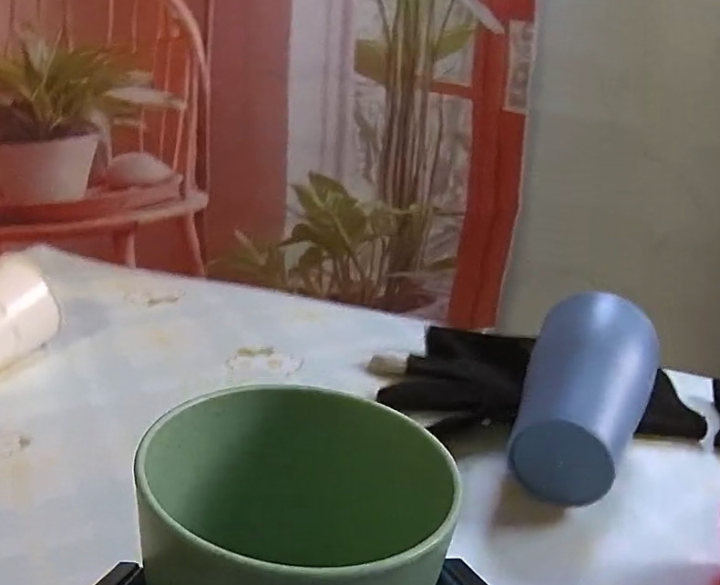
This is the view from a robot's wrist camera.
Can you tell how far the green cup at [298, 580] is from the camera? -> 3.7 inches.
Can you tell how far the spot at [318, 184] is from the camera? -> 37.8 inches.
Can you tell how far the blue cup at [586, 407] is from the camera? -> 11.5 inches.
